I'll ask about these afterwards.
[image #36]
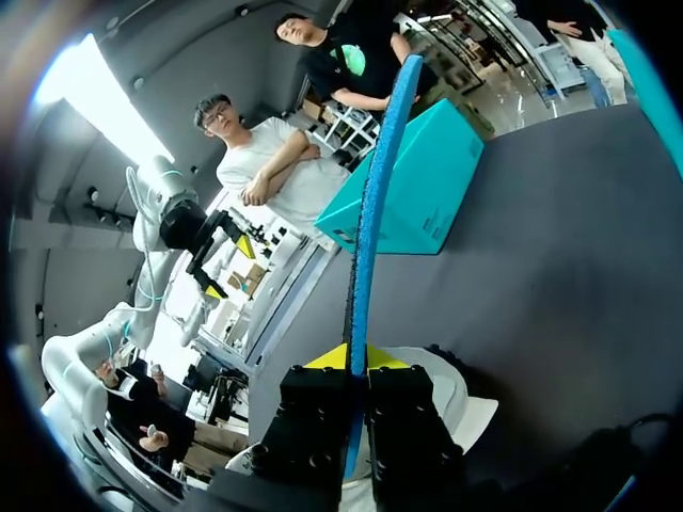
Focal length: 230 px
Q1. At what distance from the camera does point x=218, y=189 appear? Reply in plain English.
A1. Around 383.7 cm.

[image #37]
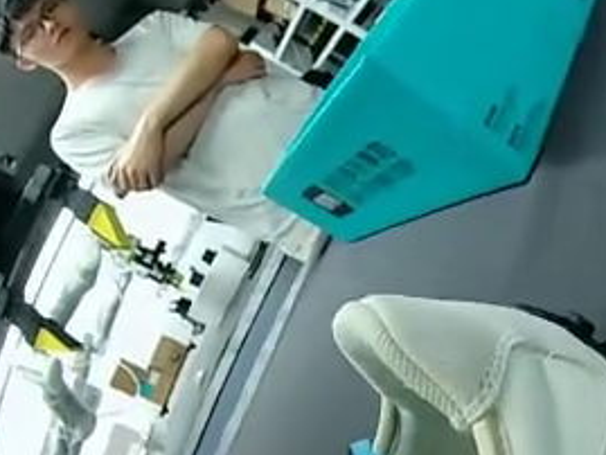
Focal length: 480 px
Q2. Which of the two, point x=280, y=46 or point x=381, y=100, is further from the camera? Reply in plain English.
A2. That's point x=280, y=46.

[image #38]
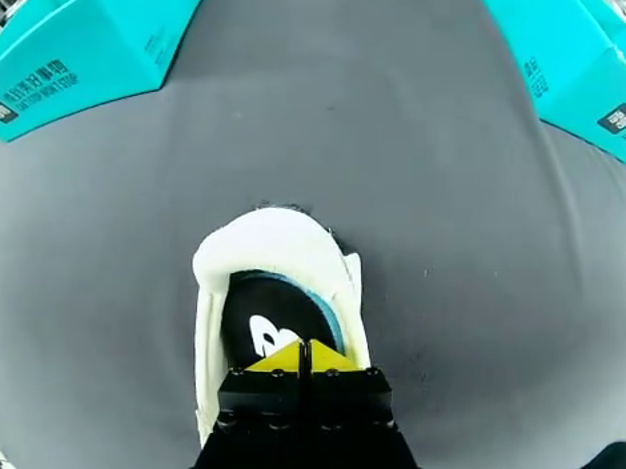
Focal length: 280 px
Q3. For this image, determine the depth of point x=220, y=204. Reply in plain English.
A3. 20.0 cm.

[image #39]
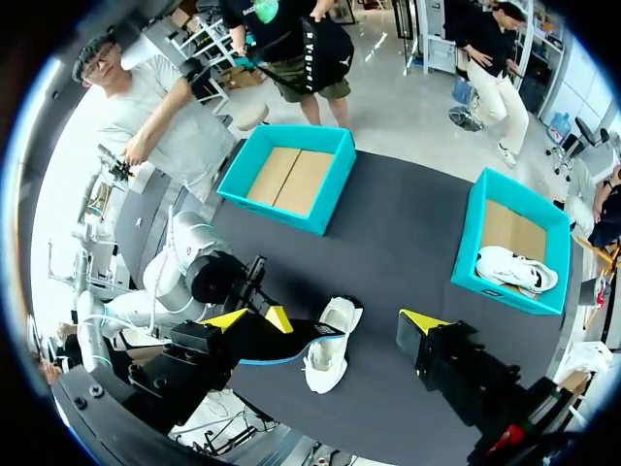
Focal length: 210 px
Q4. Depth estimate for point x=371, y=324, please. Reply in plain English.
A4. It's 50.7 cm away.

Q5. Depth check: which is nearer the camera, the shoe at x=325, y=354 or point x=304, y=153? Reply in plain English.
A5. It looks like the shoe at x=325, y=354 is nearer.

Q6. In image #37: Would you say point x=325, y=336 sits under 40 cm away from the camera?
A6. nope

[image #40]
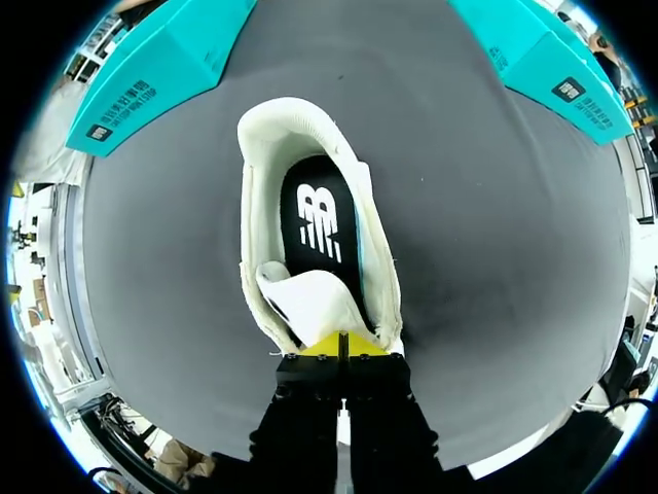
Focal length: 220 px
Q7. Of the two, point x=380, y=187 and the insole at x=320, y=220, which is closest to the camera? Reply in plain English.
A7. Pretty sure it's the insole at x=320, y=220.

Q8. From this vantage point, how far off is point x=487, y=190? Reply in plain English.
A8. It's 18.5 cm away.

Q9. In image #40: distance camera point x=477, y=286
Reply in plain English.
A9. I'd say 19.1 cm.

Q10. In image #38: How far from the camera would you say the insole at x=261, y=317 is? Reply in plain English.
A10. The depth is 11.7 cm.

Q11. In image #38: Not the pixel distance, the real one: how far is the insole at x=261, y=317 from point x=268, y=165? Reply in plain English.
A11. About 12.5 cm apart.

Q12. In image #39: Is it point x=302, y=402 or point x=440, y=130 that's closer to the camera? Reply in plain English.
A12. Point x=302, y=402 is closer.

